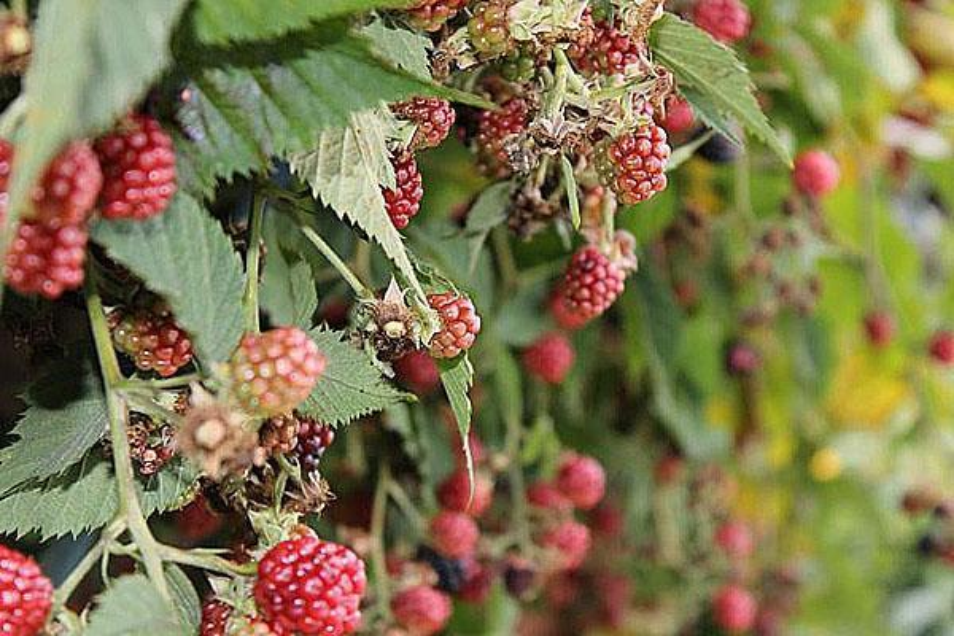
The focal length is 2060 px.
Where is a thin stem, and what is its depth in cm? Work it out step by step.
Position in the image: (121, 438)
Endpoints: (89, 275), (162, 597)
Apparent size = √((162 - 89)² + (597 - 275)²) = 330 px
Real size ≈ 7.0 cm
Depth = focal length · real size / apparent size = 2060 · 7.0 / 330 = 43.7 cm
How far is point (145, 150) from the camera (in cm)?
40.4
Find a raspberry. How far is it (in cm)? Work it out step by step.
Position in the image: (137, 169)
Endpoints: (134, 218), (140, 115)
Apparent size = √((140 - 134)² + (218 - 115)²) = 103 px
Real size ≈ 2.0 cm
Depth = focal length · real size / apparent size = 2060 · 2.0 / 103 = 40.0 cm
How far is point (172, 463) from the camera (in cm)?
46.7
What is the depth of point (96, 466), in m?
0.47
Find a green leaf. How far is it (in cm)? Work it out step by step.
Position in the image: (185, 271)
Endpoints: (143, 221), (239, 337)
Apparent size = √((239 - 143)² + (337 - 221)²) = 151 px
Real size ≈ 3.0 cm
Depth = focal length · real size / apparent size = 2060 · 3.0 / 151 = 40.9 cm
